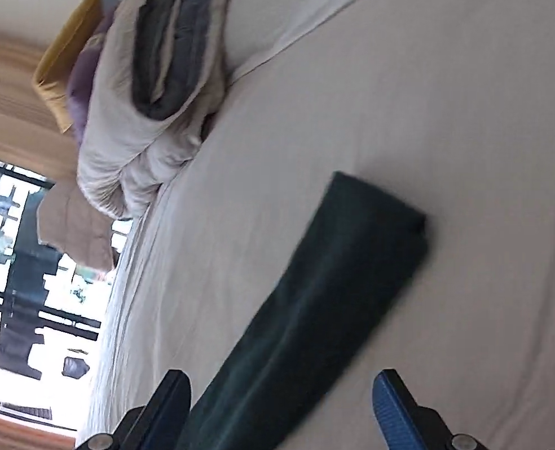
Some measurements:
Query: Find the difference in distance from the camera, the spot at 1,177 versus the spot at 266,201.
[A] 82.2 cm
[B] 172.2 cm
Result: B
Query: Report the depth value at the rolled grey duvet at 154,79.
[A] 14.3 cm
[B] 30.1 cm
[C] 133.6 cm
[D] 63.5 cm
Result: D
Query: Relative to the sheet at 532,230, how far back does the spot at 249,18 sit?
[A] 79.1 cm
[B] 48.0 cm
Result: B
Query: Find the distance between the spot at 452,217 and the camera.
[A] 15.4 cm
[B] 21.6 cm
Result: A
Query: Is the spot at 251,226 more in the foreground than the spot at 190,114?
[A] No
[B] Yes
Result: B
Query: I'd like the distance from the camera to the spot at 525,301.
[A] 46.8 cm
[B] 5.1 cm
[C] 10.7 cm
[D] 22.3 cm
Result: C
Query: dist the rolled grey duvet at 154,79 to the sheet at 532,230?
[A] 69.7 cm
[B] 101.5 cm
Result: A
